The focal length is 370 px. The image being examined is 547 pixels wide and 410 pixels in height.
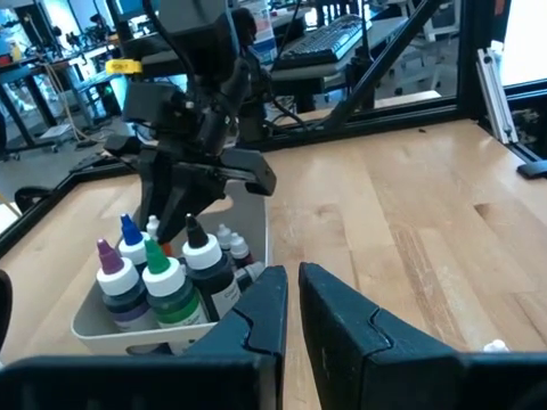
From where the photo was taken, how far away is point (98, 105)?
465.2 cm

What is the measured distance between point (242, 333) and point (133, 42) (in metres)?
1.28

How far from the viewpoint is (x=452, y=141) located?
570 millimetres

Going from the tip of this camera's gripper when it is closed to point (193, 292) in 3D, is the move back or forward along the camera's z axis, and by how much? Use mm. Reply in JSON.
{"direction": "forward", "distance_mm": 158}

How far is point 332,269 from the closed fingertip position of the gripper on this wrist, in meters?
0.27

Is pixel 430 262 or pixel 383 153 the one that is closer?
pixel 430 262

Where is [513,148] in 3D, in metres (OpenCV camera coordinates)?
(0.328, -0.077, 0.519)

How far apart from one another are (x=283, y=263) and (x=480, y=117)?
442 millimetres

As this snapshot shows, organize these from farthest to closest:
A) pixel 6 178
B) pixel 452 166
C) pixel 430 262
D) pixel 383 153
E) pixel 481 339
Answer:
pixel 6 178
pixel 383 153
pixel 452 166
pixel 430 262
pixel 481 339

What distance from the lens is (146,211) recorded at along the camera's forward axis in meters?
0.34

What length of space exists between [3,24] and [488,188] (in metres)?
4.77

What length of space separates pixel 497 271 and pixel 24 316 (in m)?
0.49

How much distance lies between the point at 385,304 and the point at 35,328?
1.174 feet

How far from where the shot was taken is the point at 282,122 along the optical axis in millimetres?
721

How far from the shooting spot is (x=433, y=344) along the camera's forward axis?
6.3 cm

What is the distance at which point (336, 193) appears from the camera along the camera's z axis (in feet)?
1.65

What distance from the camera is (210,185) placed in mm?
336

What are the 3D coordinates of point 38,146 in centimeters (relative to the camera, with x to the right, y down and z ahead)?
(-266.4, -66.5, 403.0)

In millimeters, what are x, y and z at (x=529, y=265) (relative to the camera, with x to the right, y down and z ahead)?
(225, 54, 333)

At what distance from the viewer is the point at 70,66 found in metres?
4.18

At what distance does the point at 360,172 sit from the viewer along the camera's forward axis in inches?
21.36

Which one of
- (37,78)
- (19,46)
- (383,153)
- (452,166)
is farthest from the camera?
(37,78)

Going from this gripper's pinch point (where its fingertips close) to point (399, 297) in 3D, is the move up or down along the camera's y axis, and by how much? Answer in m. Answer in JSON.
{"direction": "down", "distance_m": 0.061}

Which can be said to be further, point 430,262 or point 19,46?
point 19,46

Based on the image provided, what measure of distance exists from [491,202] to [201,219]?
32.4 centimetres

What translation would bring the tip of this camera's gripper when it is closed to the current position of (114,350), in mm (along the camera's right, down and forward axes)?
(-118, 83, 146)

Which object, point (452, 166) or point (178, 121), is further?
point (452, 166)
